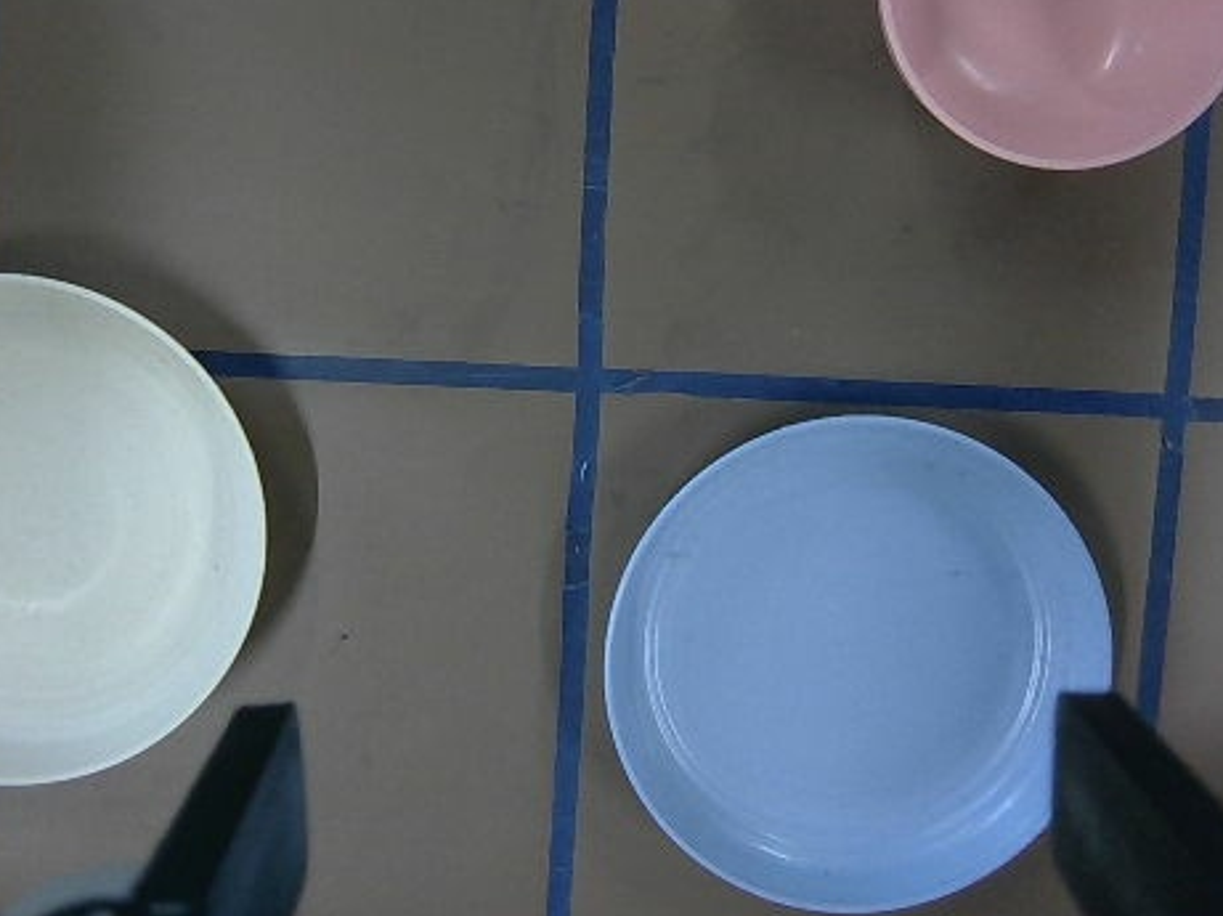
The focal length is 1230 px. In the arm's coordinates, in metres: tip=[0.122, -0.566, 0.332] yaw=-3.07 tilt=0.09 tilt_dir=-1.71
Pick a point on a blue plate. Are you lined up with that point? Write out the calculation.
Blue plate: at (852, 625)
Where the gripper would land: (600, 419)
Error right in the picture ≈ 0.101 m
Error up in the picture ≈ -0.085 m
Picture right, in the arm's axes = (cos(yaw), sin(yaw)) = (cos(-3.07), sin(-3.07)) = (-0.997, -0.072)
Picture up, in the arm's axes = (-sin(yaw), cos(yaw)) = (0.072, -0.997)
Move = error right * picture right + error up * picture up = 0.101 * (-0.997, -0.072) + (-0.085) * (0.072, -0.997) = (-0.107, 0.077) m
Goal = tip + move = (0.122, -0.566) + (-0.107, 0.077) = (0.015, -0.489) m
Distance to move = sqrt((-0.107)^2 + 0.077^2) = 0.132 m
Lined up (within 0.02 m)? 0.132 >= 0.02, so no
